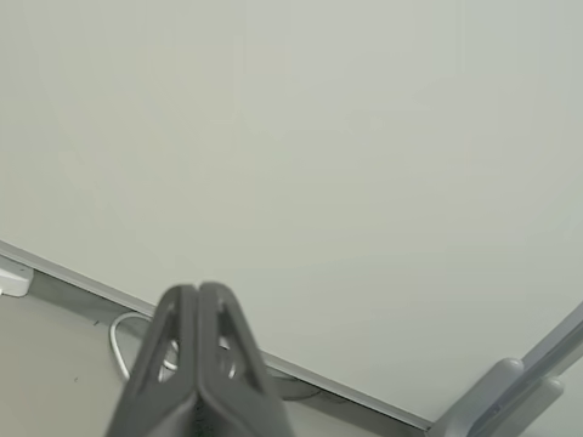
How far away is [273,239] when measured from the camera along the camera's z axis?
0.780 metres

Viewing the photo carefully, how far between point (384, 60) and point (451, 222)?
231 millimetres

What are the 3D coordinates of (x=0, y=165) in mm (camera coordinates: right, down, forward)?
(-358, -67, 700)

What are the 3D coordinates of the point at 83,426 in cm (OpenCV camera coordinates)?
(-25.1, 25.3, 68.2)

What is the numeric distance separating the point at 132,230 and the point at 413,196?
357 millimetres

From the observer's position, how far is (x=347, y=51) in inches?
26.54

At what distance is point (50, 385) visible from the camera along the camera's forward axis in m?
0.702

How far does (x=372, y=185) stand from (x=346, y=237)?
78 mm

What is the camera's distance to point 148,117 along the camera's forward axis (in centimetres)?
68.8

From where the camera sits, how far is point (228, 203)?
749 millimetres

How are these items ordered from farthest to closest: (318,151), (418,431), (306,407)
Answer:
1. (418,431)
2. (306,407)
3. (318,151)

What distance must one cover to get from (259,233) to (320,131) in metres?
0.153

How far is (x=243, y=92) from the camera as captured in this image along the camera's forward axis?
0.686 metres

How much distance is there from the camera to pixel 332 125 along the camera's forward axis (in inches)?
28.09

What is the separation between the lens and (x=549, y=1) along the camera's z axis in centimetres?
66.8

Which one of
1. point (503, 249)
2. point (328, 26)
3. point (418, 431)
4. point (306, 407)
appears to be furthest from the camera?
point (418, 431)

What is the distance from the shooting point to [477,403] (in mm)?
937

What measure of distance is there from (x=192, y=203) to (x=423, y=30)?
32.7 cm

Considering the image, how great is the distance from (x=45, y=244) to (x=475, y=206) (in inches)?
21.90

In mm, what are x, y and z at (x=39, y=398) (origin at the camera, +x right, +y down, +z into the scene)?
(-305, 219, 678)

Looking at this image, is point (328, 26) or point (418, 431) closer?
point (328, 26)

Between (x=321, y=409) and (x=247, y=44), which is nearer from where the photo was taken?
(x=247, y=44)

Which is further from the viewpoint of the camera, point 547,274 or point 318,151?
point 547,274
